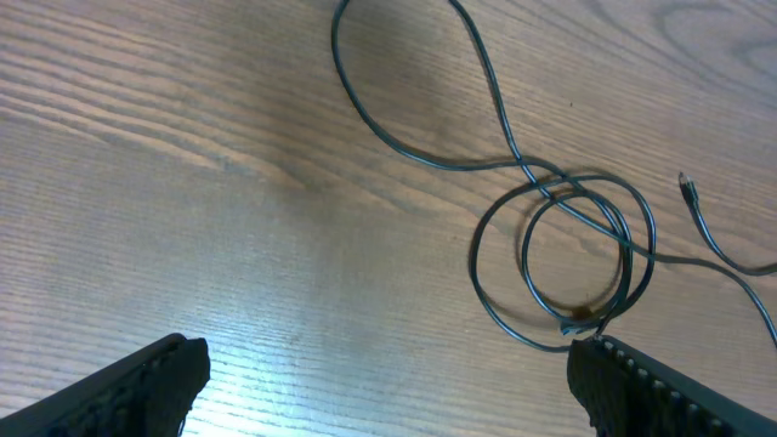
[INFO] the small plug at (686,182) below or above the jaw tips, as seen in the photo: Above.
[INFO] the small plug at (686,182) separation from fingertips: 41.0 centimetres.
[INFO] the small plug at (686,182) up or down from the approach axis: Down.
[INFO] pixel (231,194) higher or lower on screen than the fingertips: Higher.
